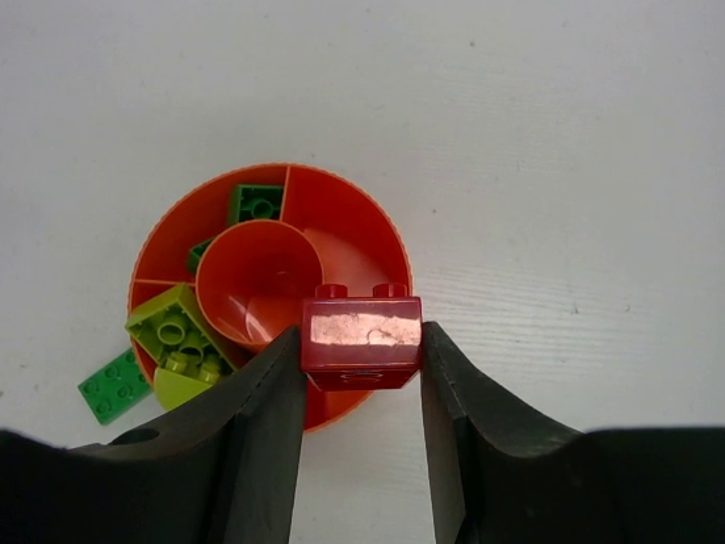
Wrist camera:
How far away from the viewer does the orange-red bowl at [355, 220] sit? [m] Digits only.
0.312
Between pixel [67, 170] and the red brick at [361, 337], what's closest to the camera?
red brick at [361, 337]
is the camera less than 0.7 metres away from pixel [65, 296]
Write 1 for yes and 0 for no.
1
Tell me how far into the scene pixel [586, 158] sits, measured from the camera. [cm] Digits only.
39.3
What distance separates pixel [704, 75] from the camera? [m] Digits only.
0.412
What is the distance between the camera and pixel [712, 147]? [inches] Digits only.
15.5
